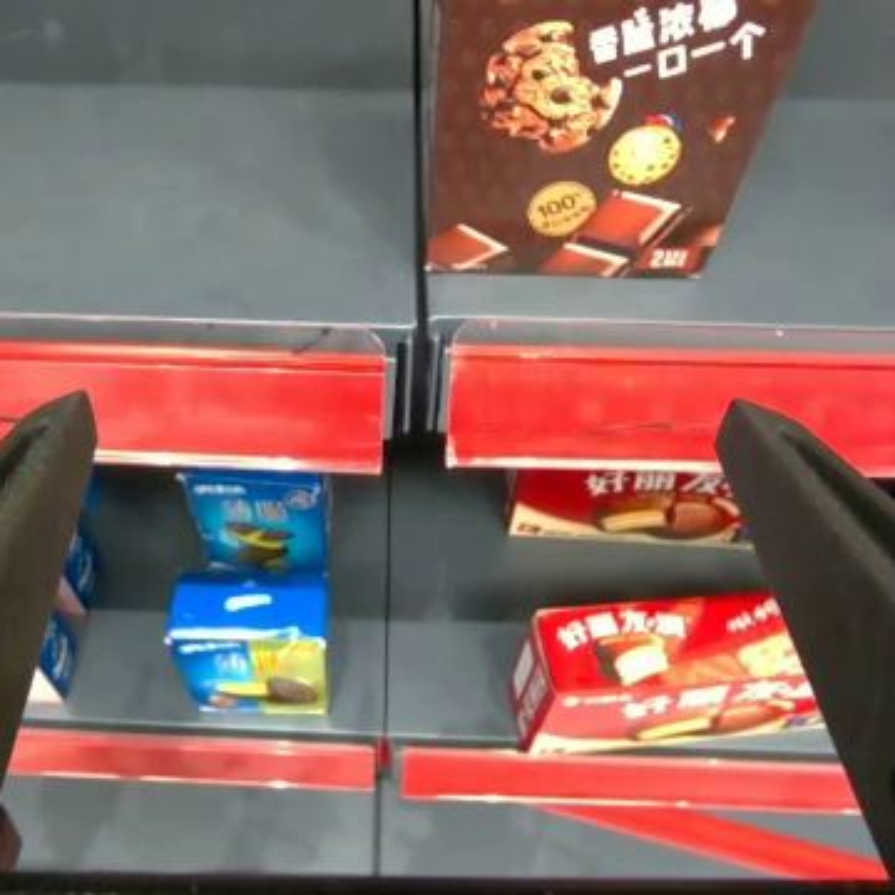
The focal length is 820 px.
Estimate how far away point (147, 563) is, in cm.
68.2
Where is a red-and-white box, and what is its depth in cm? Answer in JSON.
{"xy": [647, 672], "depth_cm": 52.0}
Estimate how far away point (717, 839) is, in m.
0.70
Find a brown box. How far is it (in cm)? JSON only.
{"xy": [602, 95], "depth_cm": 21.8}
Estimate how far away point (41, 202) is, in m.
0.30
